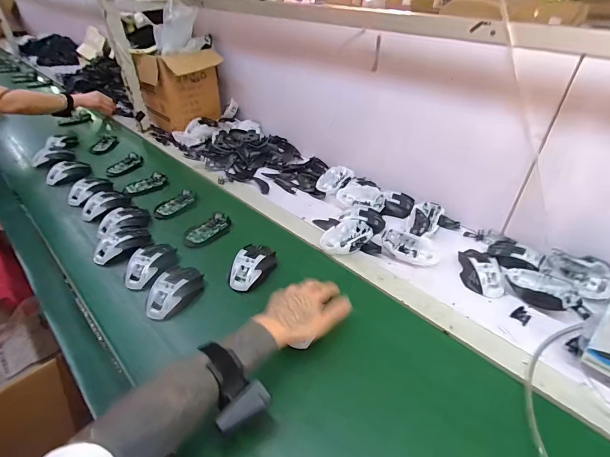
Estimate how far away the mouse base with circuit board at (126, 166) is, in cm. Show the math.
Endpoints: (106, 175), (142, 156)
Real size ~ 12.4 cm
Size in pixels = sqrt((142 - 106)**2 + (175 - 156)**2) = 41 px
Focal length ~ 340 px
Distance = focal length * real size / size in pixels = 340 * 12.4 / 41 = 102.8 cm
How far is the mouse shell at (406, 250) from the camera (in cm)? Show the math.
Endpoints: (381, 241), (439, 257)
Real size ~ 12.5 cm
Size in pixels = sqrt((439 - 381)**2 + (257 - 241)**2) = 60 px
Distance = focal length * real size / size in pixels = 340 * 12.5 / 60 = 70.8 cm
